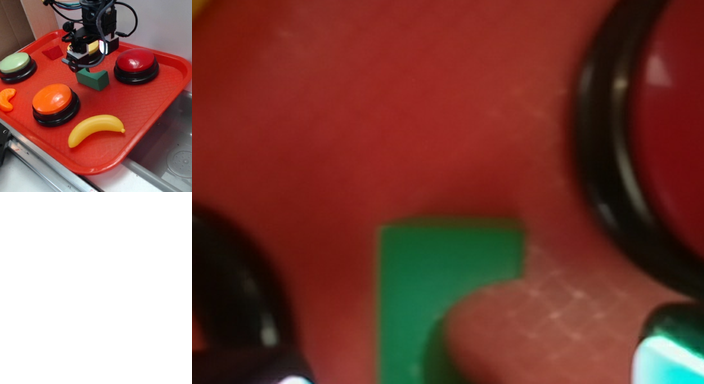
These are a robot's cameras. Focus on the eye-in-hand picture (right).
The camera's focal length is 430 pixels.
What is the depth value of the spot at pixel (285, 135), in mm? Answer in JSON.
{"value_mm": 121}
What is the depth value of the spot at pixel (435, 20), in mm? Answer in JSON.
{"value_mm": 117}
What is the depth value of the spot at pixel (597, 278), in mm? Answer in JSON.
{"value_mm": 111}
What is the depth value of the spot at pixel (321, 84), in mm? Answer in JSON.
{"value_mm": 120}
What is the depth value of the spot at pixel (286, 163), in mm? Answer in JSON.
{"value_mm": 121}
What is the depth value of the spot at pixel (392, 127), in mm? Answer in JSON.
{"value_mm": 118}
